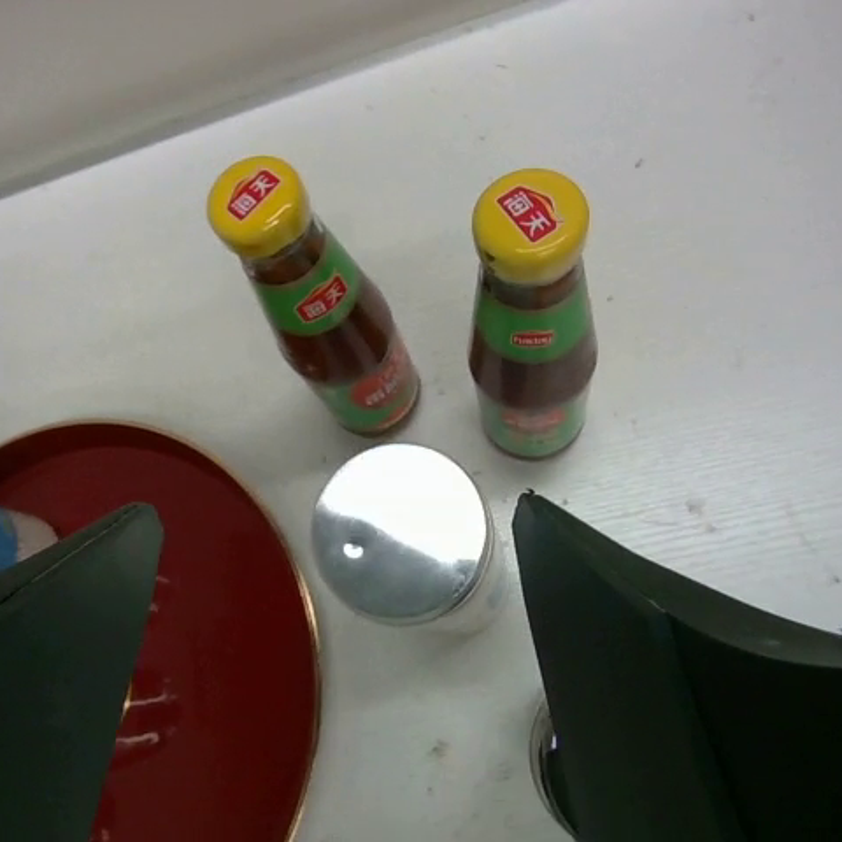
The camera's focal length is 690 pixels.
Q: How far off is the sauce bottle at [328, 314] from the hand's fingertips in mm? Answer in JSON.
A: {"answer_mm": 135}
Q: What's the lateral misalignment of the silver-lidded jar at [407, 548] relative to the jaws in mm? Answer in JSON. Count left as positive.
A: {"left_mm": -21}
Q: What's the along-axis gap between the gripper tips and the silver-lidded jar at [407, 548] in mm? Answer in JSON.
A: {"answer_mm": 29}
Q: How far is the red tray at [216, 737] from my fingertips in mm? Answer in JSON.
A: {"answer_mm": 259}
